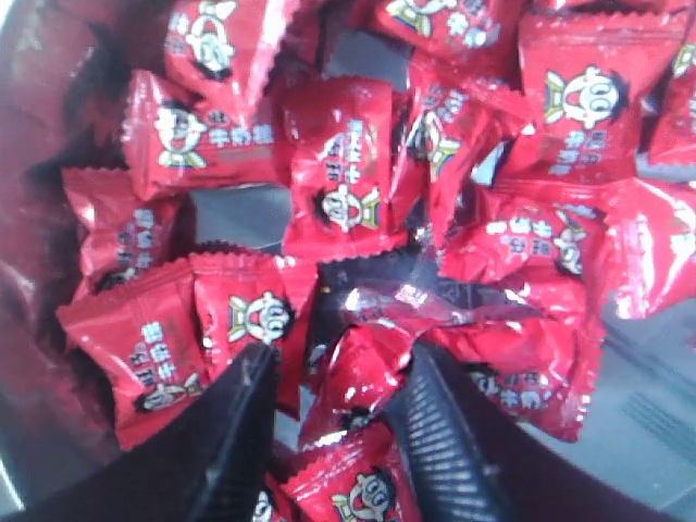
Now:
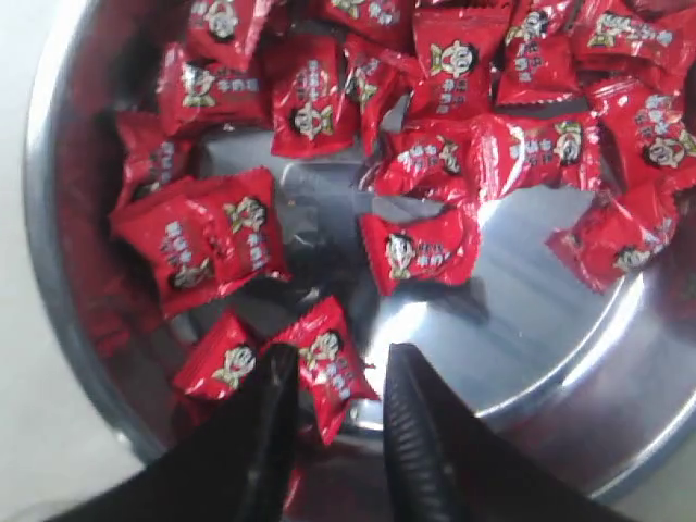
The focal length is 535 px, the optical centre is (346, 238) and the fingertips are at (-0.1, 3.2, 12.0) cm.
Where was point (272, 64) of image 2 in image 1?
[293, 114]
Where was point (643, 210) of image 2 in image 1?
out of view
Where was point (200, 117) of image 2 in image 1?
[185, 182]
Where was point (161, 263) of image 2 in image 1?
[128, 378]
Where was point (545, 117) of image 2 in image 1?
out of view
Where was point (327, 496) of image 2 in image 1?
out of view
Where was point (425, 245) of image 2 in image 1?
[516, 379]
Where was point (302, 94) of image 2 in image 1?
[336, 171]
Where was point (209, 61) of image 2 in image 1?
[198, 98]
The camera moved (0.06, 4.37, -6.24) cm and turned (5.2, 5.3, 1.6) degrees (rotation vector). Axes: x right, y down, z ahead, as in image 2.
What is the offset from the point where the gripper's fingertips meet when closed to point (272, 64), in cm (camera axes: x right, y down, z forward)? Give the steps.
Same point in image 1: (293, 114)
Lens distortion: small
Without the rotation = (293, 114) rotated by (-5.2, -5.3, -1.6) degrees = (241, 165)
Disparity in y = 165 - 64 = 101 px
Pixels from centre = 165 - 238 = -73 px
Depth = (focal length * move down - pixels from centre * move ahead) / disparity = (535 * 4.37 - (-73) * (-6.24)) / 101 = (2337.95 - 455.52) / 101 = 1882.43 / 101 = 18.6 cm
Right of the camera = (x - centre x) * depth / focal length = (272 - 346) * 18.6 / 535 = -2.6 cm
Down from the camera = (y - centre y) * depth / focal length = (64 - 238) * 18.6 / 535 = -6.0 cm
From the fingertips = (right, down, depth) - fingertips = (-2.6, -6.0, 18.6) - (-0.1, 3.2, 12.0) = (-2.5, -9.2, 6.6) cm
Between the fingers? no
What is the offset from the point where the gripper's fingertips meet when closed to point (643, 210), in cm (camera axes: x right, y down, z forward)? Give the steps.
Same point in image 1: out of view, so can't triangulate
Depth by eye: about 18.4 cm
Right of the camera = (x - centre x) * depth / focal length = (643 - 346) * 18.4 / 535 = 10.2 cm
Down from the camera = (y - centre y) * depth / focal length = (210 - 238) * 18.4 / 535 = -1.0 cm
From the fingertips = (right, down, depth) - fingertips = (10.2, -1.0, 18.4) - (-0.1, 3.2, 12.0) = (10.3, -4.2, 6.4) cm
Between the fingers? no
